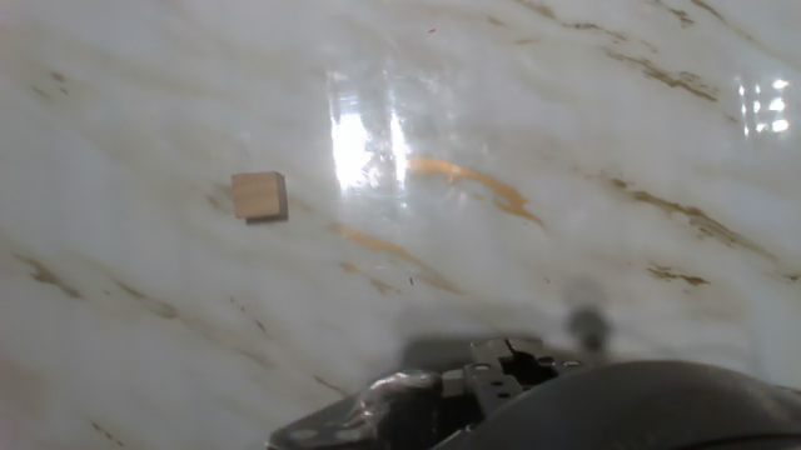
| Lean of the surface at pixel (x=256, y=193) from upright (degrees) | 88 |
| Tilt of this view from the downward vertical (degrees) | 1 |
